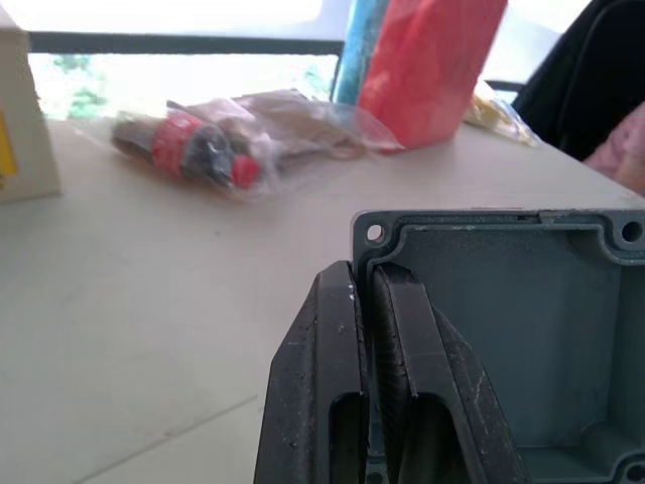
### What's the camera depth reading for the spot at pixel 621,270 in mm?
105mm

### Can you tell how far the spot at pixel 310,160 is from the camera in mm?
463mm

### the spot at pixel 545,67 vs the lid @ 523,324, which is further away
the spot at pixel 545,67

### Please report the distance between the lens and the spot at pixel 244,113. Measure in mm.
419mm

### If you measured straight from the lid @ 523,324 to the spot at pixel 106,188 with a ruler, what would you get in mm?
380mm

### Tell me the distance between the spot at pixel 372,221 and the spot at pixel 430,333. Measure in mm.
32mm

